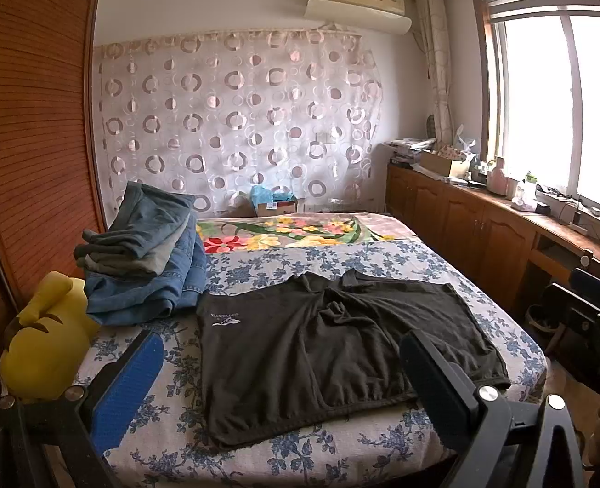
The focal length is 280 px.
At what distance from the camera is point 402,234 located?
1443 millimetres

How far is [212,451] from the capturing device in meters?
0.205

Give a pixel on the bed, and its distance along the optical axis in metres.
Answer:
(287, 456), 0.209 metres

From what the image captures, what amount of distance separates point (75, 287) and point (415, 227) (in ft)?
6.950

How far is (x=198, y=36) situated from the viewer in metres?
1.580

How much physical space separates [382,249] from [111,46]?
2.325 metres

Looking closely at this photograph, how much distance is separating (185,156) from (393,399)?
2.088 m

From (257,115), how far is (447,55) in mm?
1634

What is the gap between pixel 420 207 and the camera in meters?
1.994

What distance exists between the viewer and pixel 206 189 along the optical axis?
2077mm

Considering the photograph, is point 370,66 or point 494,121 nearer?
point 494,121

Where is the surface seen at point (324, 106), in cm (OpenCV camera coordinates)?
(19.9, -106.1, 202.7)

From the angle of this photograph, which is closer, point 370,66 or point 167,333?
point 167,333

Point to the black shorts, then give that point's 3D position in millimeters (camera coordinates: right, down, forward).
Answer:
(333,350), at (44, 134, 342)

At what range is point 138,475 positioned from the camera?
6.54 inches

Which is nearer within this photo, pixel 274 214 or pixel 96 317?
pixel 96 317

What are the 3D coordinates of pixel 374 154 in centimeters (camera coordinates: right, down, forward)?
(63.3, -75.0, 226.4)

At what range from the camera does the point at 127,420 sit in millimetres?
66

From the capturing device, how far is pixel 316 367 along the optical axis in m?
0.316
